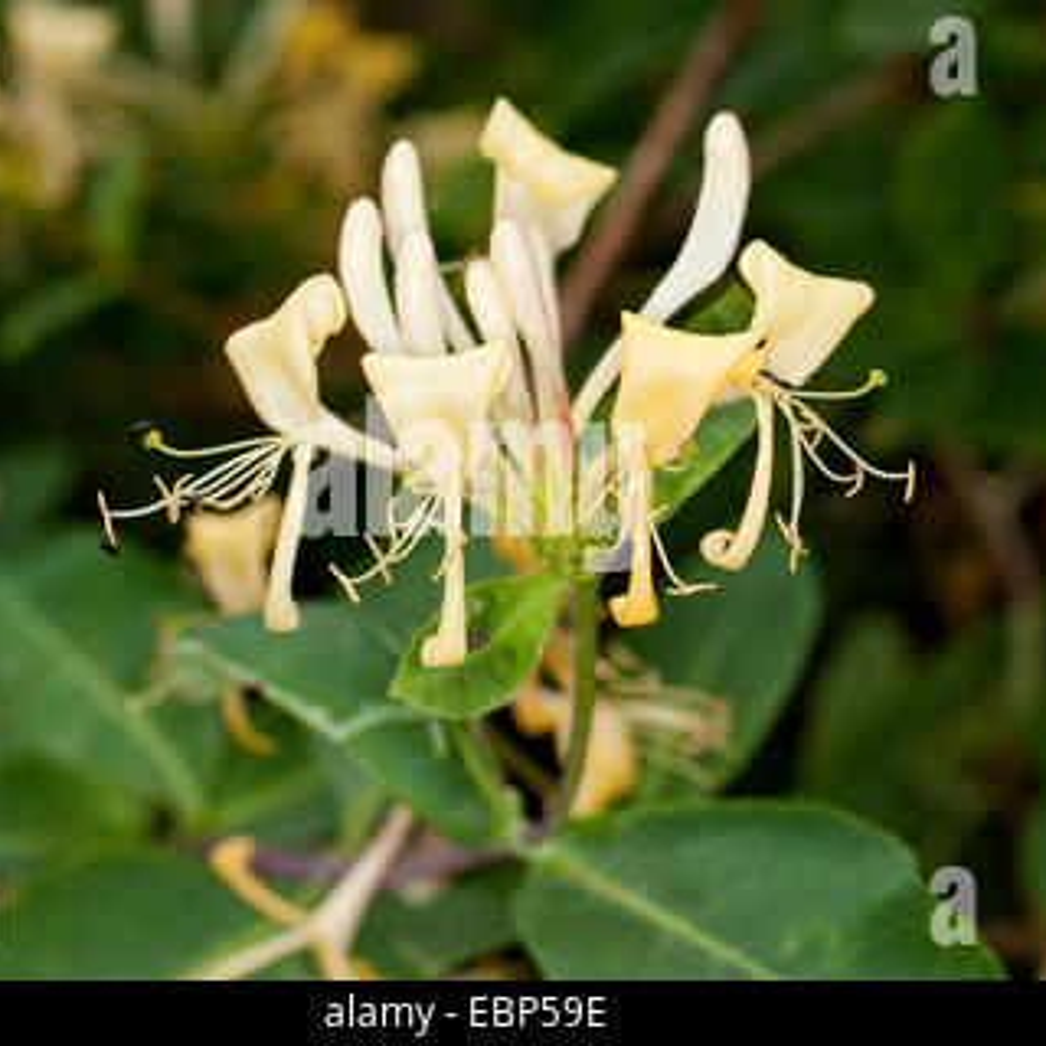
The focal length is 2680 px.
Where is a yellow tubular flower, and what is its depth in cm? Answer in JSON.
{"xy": [289, 410], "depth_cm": 18.2}
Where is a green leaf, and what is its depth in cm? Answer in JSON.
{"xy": [730, 900], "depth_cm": 19.9}
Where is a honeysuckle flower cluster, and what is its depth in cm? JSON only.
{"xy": [518, 380], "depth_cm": 18.2}
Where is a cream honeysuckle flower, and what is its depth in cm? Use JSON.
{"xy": [263, 459], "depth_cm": 19.2}
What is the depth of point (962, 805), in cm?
27.4
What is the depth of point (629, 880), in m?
0.20
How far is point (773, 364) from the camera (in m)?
0.18
